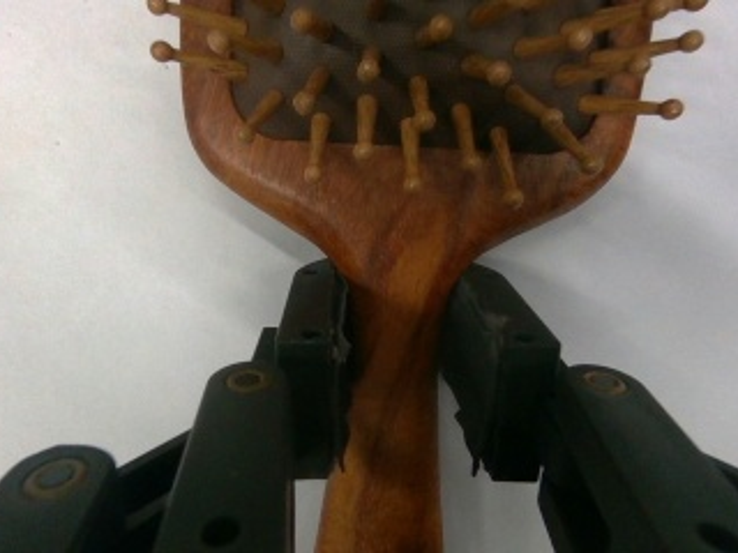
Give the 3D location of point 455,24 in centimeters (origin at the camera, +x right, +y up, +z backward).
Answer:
(1.1, 3.4, -6.7)

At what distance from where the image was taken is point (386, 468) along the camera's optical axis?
83mm

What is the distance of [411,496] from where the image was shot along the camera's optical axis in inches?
3.32

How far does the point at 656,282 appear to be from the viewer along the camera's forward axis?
11.3cm

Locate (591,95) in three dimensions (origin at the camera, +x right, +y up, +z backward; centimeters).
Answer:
(3.2, 2.6, -7.3)

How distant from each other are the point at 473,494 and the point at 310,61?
0.098 meters

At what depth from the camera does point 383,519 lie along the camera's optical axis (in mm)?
84

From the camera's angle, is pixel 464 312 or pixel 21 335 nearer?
pixel 464 312

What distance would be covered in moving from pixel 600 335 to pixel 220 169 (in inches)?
3.46

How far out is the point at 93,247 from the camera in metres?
0.101

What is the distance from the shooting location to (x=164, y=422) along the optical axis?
0.353 ft

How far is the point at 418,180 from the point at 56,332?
8.4 cm

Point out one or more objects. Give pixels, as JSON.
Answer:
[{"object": "hairbrush", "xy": [400, 173]}]

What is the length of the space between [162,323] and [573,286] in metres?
0.089

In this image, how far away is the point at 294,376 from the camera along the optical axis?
6.8 centimetres

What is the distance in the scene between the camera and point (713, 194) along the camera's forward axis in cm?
11.2

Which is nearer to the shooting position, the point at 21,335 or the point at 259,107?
the point at 259,107

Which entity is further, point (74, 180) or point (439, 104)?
point (74, 180)
